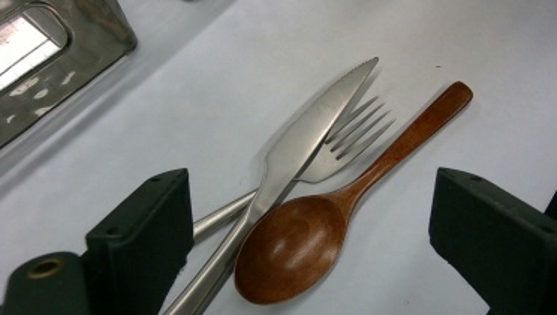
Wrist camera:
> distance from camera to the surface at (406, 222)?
about 180 mm
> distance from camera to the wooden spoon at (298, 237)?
about 166 mm
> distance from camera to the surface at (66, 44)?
about 179 mm
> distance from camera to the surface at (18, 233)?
about 176 mm
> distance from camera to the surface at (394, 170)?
about 191 mm
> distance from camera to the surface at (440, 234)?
about 93 mm
